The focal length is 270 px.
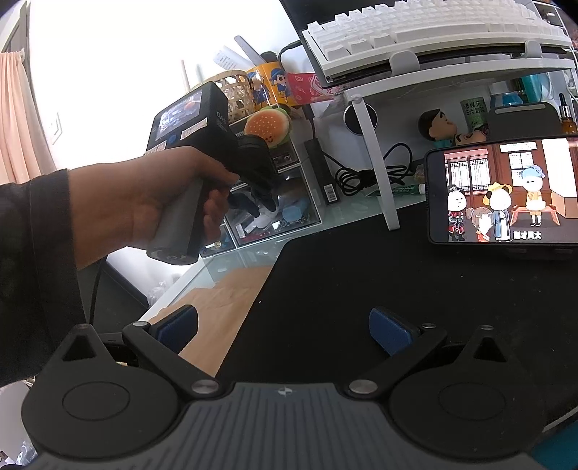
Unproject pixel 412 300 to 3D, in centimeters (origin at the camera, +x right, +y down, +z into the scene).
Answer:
(8.2, 3.6, 15.8)

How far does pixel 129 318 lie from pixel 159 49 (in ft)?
2.367

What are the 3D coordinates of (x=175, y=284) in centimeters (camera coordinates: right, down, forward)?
(-17.1, 6.3, 38.8)

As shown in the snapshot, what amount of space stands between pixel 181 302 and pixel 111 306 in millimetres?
519

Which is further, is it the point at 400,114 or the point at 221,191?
the point at 400,114

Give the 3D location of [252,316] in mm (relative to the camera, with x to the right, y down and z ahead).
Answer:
(-29, 61, 222)

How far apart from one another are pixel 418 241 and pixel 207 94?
24.0 cm

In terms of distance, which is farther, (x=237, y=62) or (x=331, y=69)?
(x=237, y=62)

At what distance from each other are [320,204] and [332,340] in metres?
0.284

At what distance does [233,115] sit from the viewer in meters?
0.342

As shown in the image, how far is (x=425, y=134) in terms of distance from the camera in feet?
1.299

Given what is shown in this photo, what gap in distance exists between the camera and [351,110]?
0.744 feet

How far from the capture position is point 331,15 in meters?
0.320

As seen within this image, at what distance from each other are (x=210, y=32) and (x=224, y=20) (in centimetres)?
4.1

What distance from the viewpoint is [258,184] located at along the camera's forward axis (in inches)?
12.01

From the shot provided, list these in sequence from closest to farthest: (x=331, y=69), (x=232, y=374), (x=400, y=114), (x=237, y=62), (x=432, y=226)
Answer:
1. (x=232, y=374)
2. (x=432, y=226)
3. (x=331, y=69)
4. (x=237, y=62)
5. (x=400, y=114)

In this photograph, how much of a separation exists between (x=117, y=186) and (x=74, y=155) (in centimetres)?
77.0

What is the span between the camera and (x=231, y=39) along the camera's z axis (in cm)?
41.6

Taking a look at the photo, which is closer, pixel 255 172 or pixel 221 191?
pixel 221 191

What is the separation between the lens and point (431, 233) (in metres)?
0.184

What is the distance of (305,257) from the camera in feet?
0.951

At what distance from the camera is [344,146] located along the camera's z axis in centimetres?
46.6

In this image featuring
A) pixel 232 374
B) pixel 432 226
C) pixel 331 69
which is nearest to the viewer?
pixel 232 374
